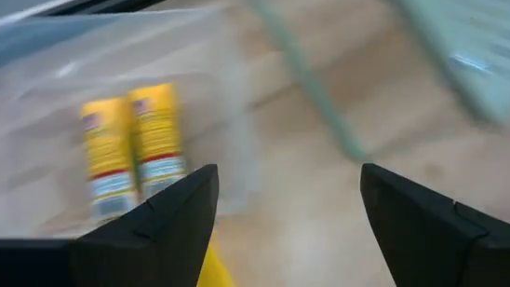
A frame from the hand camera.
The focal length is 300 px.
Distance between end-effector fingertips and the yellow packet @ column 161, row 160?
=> 0.150 m
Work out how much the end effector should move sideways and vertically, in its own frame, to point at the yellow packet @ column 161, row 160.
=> left 0.089 m, down 0.051 m
